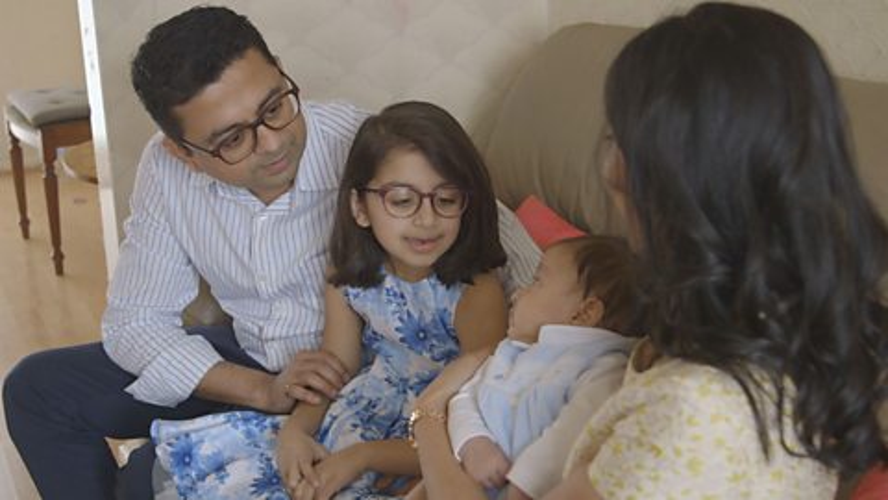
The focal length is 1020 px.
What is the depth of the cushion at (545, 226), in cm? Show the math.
Edge pixels: (529, 195), (583, 235)
Physical size ≈ 12.5 cm
Size in pixels = √((583 − 529)² + (235 − 195)²) = 67 px
Distance from the camera = focal length × physical size ÷ size in pixels = 1020 × 12.5 ÷ 67 = 190.3 cm
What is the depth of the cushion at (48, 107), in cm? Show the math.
Edge pixels: (8, 108), (88, 100)
Physical size ≈ 31.9 cm
Size in pixels = √((88 − 8)² + (108 − 100)²) = 80 px
Distance from the camera = focal length × physical size ÷ size in pixels = 1020 × 31.9 ÷ 80 = 406.7 cm
